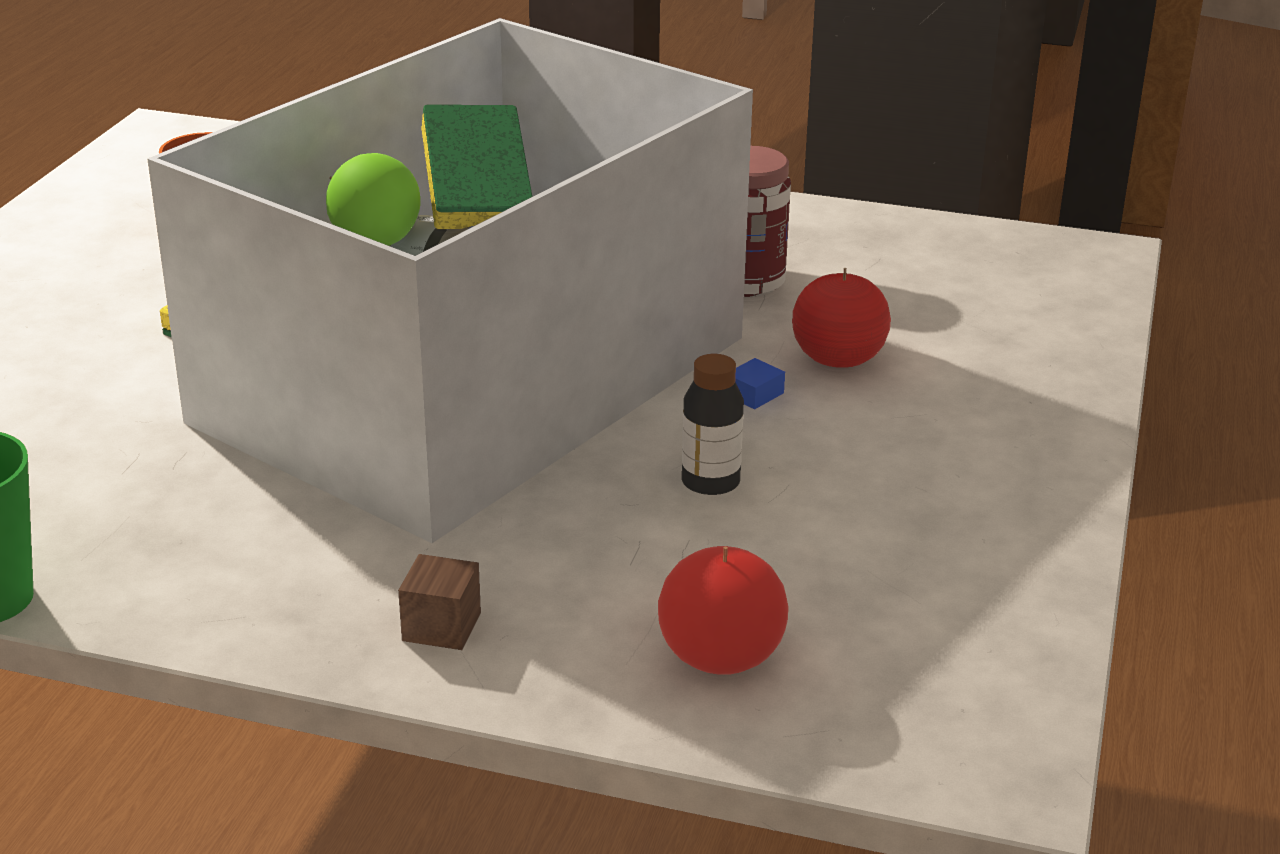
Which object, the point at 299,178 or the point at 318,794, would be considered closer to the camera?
the point at 299,178

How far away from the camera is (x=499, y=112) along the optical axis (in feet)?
4.796

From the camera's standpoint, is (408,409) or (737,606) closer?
(737,606)

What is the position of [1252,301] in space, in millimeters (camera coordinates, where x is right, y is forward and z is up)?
(1072, 3282, 220)

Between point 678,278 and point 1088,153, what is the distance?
2162mm

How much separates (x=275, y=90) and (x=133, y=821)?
2.273 meters

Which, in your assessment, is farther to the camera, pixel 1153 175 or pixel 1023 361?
pixel 1153 175

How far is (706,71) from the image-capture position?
165.54 inches

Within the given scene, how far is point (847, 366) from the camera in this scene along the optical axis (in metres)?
1.513

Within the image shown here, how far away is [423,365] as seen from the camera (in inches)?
48.75

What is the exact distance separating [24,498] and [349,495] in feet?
0.775

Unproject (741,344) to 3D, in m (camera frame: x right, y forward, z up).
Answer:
(0.085, 1.561, 0.069)

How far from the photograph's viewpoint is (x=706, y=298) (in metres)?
1.502

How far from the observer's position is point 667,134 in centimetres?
138.0

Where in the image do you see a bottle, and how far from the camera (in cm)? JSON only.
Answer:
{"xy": [712, 427], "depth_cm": 133.7}

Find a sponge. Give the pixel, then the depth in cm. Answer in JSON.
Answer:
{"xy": [473, 162], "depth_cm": 142.3}

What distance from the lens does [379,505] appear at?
133.1 centimetres

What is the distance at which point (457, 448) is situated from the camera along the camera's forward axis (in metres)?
1.299

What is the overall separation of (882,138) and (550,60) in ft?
2.867
